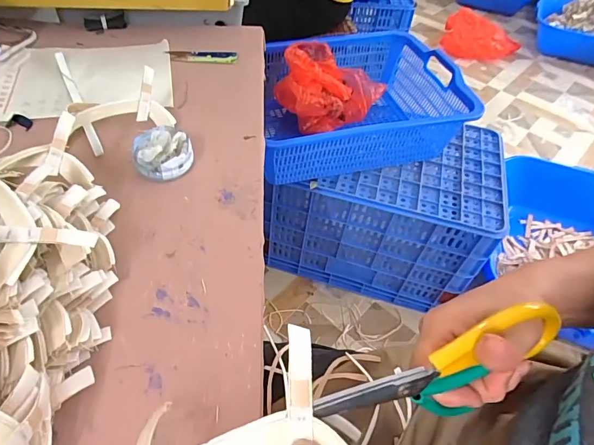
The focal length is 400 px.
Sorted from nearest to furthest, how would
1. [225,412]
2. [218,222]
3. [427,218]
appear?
[225,412] → [218,222] → [427,218]

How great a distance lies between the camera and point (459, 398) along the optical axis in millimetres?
281

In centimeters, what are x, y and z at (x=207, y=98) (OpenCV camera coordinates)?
(-13.5, -18.8, 59.7)

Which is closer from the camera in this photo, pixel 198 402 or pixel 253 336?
pixel 198 402

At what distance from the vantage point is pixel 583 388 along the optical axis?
25.5 centimetres

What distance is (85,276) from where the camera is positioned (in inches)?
13.41

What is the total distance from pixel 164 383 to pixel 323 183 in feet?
2.292

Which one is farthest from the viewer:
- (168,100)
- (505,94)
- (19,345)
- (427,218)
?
(505,94)

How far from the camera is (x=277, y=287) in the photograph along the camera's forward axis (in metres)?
1.201

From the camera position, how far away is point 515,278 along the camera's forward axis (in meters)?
0.323

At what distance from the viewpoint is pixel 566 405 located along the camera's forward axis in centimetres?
26.6

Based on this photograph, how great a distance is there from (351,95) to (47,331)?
34.23 inches

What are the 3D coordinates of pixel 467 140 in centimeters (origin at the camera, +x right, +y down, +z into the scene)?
(45.2, -21.9, 112.6)

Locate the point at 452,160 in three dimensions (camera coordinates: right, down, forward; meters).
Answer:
(0.398, -0.160, 1.080)

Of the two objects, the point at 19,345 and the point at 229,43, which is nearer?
the point at 19,345

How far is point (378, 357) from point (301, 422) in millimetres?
211

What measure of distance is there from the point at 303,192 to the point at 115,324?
0.676 metres

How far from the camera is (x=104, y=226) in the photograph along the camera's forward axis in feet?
1.304

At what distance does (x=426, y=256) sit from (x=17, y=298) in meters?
0.921

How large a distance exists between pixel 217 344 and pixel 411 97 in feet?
3.183

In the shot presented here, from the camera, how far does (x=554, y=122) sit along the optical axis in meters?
1.820

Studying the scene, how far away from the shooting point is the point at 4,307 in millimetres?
276

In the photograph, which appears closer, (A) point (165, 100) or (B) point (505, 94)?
(A) point (165, 100)
